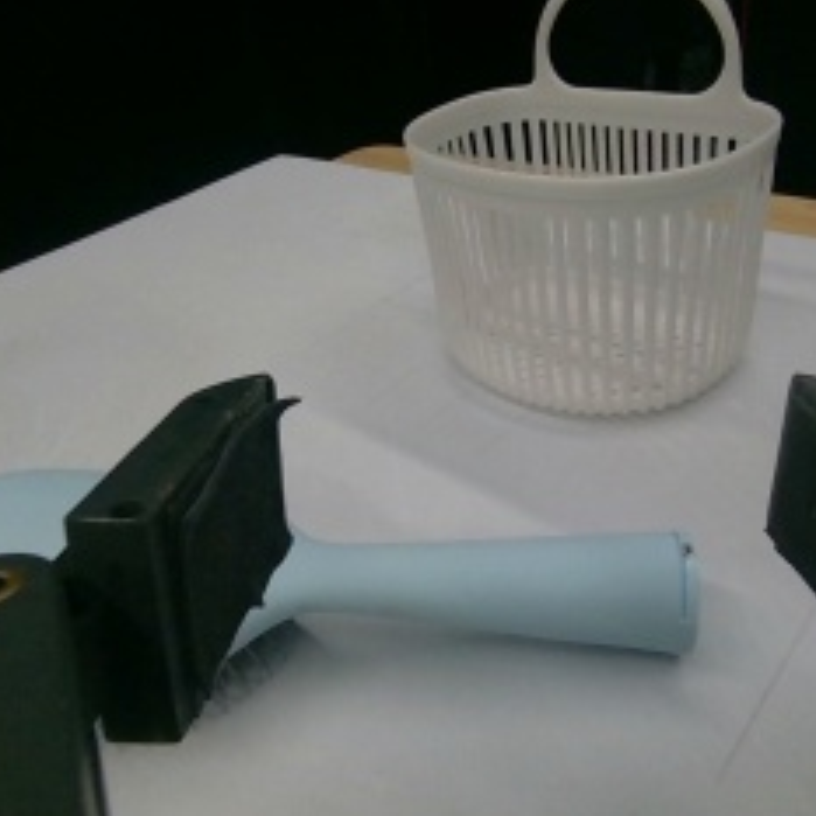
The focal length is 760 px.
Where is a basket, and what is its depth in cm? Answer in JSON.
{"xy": [590, 187], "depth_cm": 22.0}
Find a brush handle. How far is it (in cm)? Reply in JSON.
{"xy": [600, 590], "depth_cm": 18.3}
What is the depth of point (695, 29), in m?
1.694
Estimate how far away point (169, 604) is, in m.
0.070
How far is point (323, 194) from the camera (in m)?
0.533
